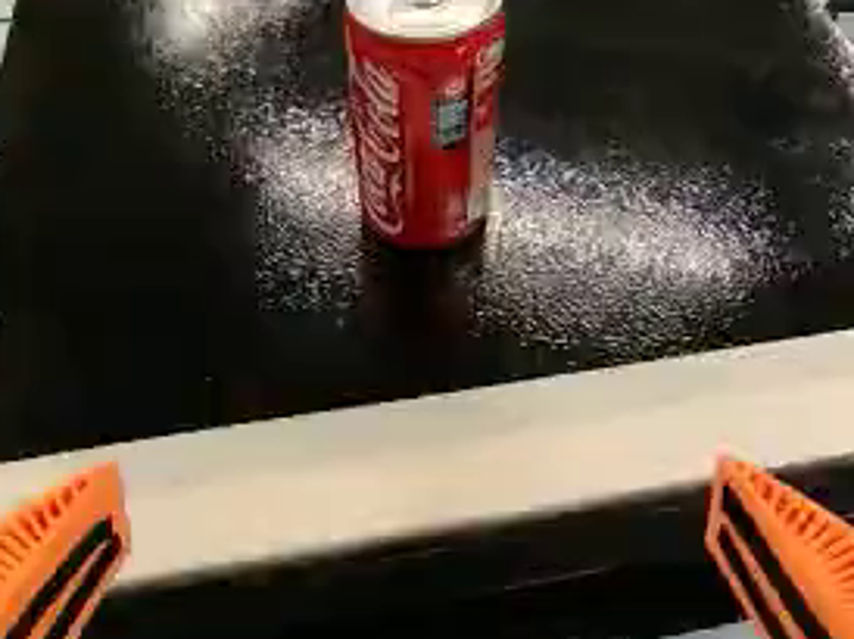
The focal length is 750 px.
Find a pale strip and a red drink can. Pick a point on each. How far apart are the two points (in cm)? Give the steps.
Pale strip: pixel (537, 444), depth ≈ 26.9 cm
Red drink can: pixel (428, 101), depth ≈ 26.2 cm
Difference in the image plane ≈ 12.8 cm
Depth difference = 26.9 - 26.2 = 0.7 cm
Total distance = √(difference in the image plane² + depth difference²) = √(12.8² + 0.7²) = 12.8 cm
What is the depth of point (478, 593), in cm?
24.6
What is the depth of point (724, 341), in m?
0.297
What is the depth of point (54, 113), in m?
0.374
